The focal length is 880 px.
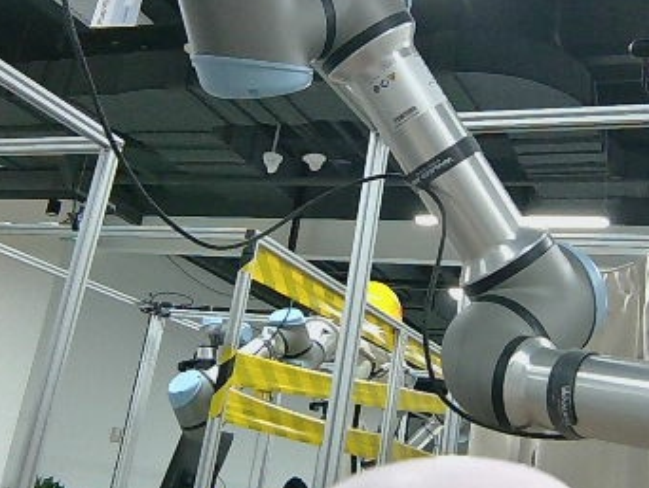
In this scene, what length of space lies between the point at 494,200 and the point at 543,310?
0.396 feet

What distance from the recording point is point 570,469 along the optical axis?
190.9 centimetres

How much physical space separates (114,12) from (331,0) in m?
0.222

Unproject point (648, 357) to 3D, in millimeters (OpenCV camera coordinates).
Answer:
(686, 242, 1838)

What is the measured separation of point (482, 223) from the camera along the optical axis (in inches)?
34.17

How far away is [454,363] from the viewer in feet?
2.724

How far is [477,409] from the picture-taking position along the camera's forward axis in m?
0.808

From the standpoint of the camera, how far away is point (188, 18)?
84.8 cm

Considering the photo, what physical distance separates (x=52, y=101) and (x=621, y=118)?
108.4cm

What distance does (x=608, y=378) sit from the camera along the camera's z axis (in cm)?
69.8

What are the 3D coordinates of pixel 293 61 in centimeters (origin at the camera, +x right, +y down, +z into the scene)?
(-3.0, -17.4, 83.1)

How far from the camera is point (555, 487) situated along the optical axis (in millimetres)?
172

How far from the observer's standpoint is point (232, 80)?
0.839m

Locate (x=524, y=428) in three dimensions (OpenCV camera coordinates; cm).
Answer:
(17.7, 16.2, 77.5)

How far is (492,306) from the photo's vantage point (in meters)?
0.838
